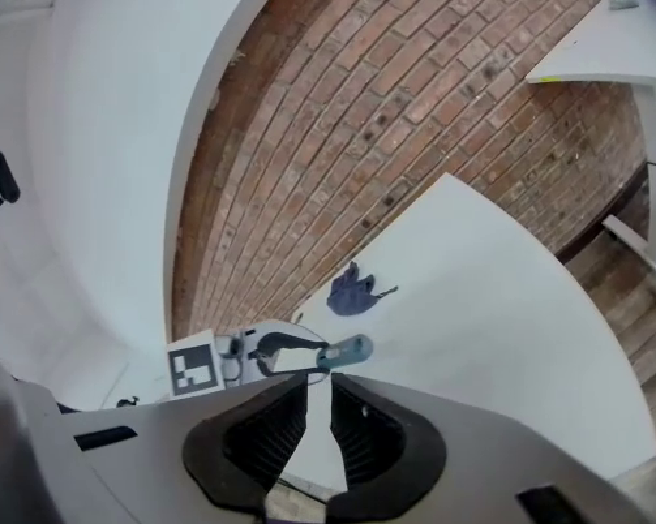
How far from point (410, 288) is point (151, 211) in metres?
0.891

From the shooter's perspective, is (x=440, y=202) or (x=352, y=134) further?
(x=352, y=134)

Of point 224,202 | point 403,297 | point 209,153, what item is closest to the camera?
point 403,297

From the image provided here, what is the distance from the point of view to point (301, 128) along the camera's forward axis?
51.7 centimetres

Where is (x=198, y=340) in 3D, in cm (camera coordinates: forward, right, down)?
(18.4, -14.5, 8.7)

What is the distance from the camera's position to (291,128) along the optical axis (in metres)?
0.519

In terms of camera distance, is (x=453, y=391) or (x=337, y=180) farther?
(x=337, y=180)

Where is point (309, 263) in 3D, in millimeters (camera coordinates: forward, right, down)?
(795, -73, 7)

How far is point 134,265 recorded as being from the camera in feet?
2.613

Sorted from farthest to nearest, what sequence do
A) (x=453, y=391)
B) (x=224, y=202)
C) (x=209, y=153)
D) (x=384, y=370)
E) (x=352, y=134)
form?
1. (x=224, y=202)
2. (x=209, y=153)
3. (x=352, y=134)
4. (x=384, y=370)
5. (x=453, y=391)

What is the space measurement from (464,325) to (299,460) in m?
0.379

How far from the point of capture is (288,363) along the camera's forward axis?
0.581 m

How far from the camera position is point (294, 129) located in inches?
20.49

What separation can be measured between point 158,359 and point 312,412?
290.6cm

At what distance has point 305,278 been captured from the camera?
2.762 ft

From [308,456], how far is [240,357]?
25.3cm

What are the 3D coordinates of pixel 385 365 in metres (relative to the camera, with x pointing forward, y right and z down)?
(0.275, 0.091, 0.158)

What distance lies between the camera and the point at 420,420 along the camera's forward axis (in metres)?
0.057

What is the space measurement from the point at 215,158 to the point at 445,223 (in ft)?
2.339

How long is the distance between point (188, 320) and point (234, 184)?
123.1 centimetres

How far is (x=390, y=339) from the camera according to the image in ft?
0.994

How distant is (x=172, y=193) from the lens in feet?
1.842

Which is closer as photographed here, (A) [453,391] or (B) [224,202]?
(A) [453,391]
